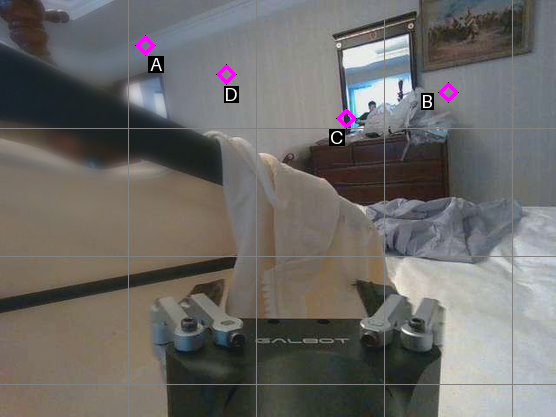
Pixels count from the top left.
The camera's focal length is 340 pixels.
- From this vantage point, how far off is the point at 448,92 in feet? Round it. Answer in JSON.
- {"answer_ft": 10}
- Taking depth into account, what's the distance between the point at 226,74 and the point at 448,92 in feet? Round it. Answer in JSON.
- {"answer_ft": 8}
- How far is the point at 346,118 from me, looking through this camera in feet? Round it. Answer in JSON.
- {"answer_ft": 11}
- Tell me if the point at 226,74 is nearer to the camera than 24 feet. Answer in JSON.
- {"answer": true}
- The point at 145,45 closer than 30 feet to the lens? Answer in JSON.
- {"answer": true}
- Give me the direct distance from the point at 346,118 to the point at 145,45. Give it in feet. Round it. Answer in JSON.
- {"answer_ft": 10}
